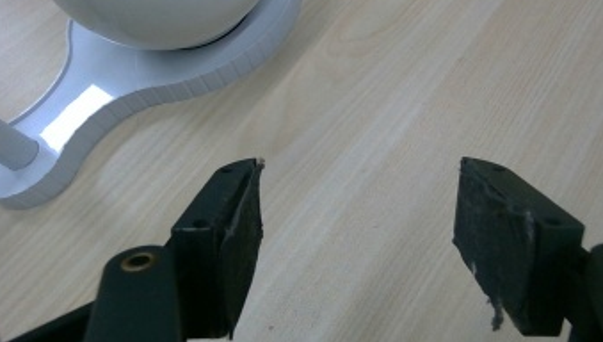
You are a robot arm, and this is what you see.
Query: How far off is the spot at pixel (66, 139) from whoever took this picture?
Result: 229 millimeters
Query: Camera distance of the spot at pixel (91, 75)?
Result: 249 millimeters
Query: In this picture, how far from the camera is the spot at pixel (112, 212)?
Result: 215 millimeters
